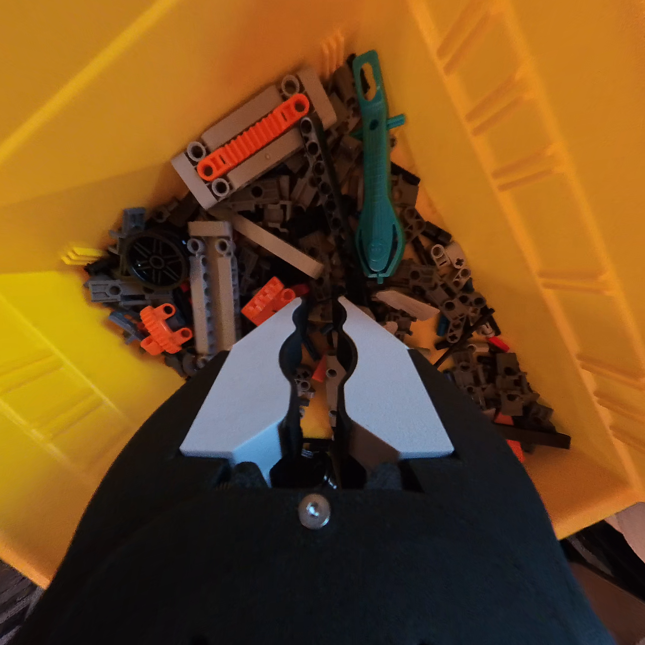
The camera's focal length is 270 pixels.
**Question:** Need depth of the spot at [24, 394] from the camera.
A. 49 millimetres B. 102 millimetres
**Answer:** B.

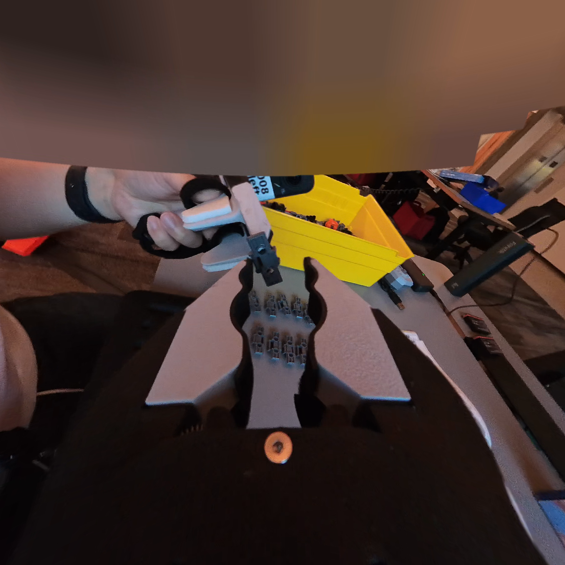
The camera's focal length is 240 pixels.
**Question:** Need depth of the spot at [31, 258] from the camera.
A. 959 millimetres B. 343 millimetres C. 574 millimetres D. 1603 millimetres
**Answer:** A.

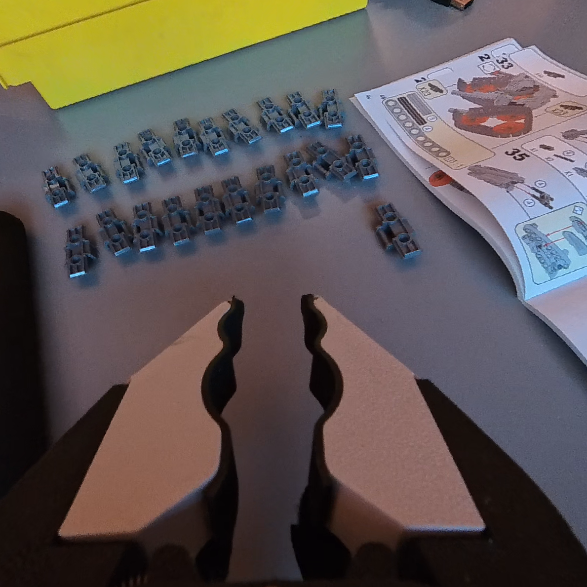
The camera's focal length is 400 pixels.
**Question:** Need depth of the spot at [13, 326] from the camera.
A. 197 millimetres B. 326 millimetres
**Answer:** A.

